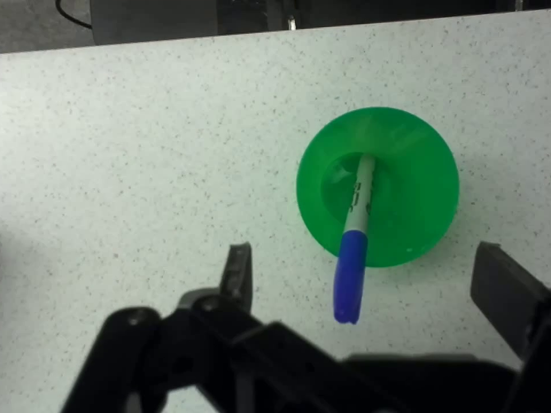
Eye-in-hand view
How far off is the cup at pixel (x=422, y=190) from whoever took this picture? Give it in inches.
approx. 9 inches

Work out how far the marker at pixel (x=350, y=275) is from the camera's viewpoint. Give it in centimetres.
approx. 18 centimetres

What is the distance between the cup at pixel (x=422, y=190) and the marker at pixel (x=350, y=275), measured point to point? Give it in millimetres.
approx. 83 millimetres

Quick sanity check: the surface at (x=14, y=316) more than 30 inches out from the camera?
nope

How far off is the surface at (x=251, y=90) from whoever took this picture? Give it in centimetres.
approx. 29 centimetres

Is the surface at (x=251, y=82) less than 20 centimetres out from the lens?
nope

